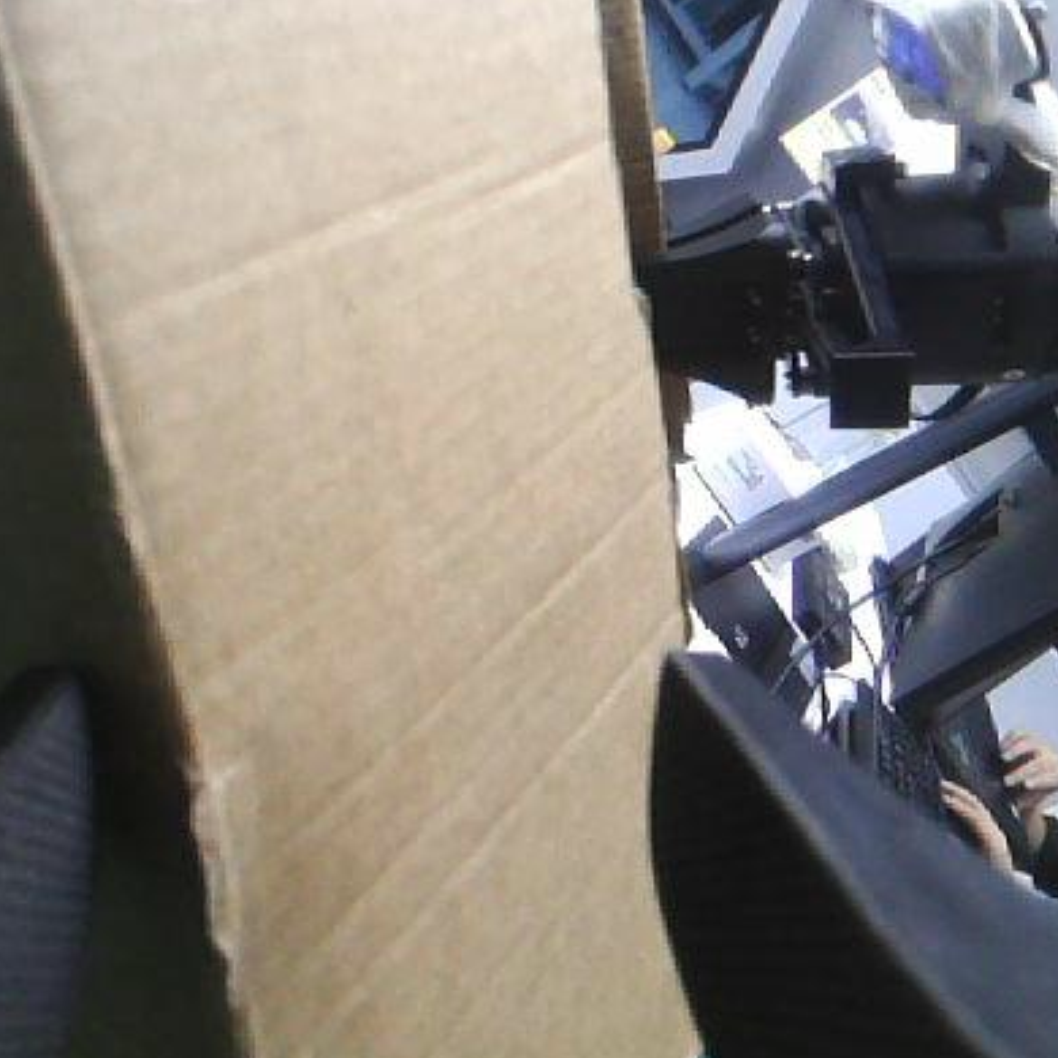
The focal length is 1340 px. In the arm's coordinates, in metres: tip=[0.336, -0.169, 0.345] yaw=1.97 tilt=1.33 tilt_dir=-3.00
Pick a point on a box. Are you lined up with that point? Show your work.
Box: pixel (99, 278)
Where the gripper would land if lowered vertically: (290, 809)
Error right in the picture ≈ -0.044 m
Error up in the picture ≈ 0.017 m
Picture right, in the arm's axes = (cos(yaw), sin(yaw)) = (cos(1.97), sin(1.97)) = (-0.389, 0.921)
Picture up, in the arm's axes = (-sin(yaw), cos(yaw)) = (-0.921, -0.389)
Move = error right × picture right + error up × picture up = -0.044 × (-0.389, 0.921) + 0.017 × (-0.921, -0.389) = (0.001, -0.047) m
New position = tip + move = (0.336, -0.169) + (0.001, -0.047) = (0.337, -0.216) m
Distance to move = √(0.001² + (-0.047)²) = 0.047 m
Lined up (within 0.02 m)? 0.047 ≥ 0.02, so no
